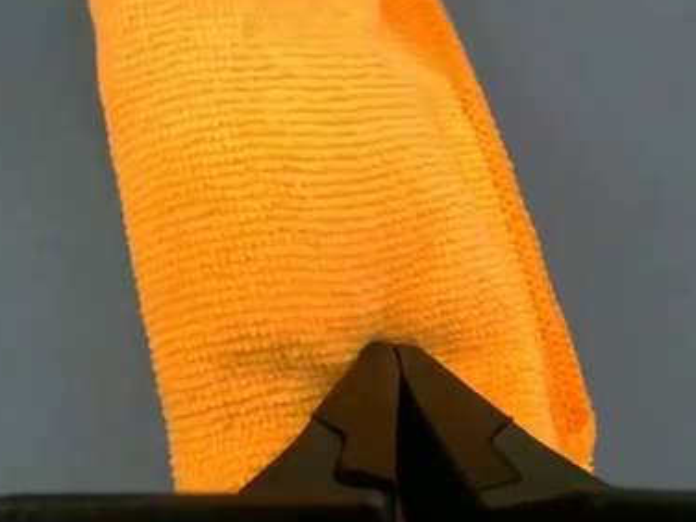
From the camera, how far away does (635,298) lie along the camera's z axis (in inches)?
4.91

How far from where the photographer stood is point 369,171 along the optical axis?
0.337 feet

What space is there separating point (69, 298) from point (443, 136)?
0.296 feet

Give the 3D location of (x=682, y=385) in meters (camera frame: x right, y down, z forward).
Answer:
(0.066, 0.025, 0.120)

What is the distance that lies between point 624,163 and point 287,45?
78 millimetres

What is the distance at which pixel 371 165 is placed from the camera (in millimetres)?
103

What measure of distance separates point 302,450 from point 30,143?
119mm

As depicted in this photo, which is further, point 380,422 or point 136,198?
point 136,198

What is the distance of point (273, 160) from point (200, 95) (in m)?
0.017

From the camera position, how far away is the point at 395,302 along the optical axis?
10.1 cm

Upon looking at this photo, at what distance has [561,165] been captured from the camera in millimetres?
133

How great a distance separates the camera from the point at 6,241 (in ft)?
0.457

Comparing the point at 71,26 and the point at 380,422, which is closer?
the point at 380,422

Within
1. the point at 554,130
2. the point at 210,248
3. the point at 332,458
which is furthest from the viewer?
the point at 554,130

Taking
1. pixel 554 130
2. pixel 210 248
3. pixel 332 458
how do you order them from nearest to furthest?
pixel 332 458 < pixel 210 248 < pixel 554 130

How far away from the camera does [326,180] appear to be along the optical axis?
0.100m

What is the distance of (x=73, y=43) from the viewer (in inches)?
5.91

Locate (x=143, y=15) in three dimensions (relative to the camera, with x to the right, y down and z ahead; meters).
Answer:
(-0.036, -0.043, 0.103)

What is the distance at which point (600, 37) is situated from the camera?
14.0 cm

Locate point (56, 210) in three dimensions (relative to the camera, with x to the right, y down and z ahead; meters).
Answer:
(-0.070, -0.012, 0.141)

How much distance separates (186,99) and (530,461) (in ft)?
0.250

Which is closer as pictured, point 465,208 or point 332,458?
point 332,458
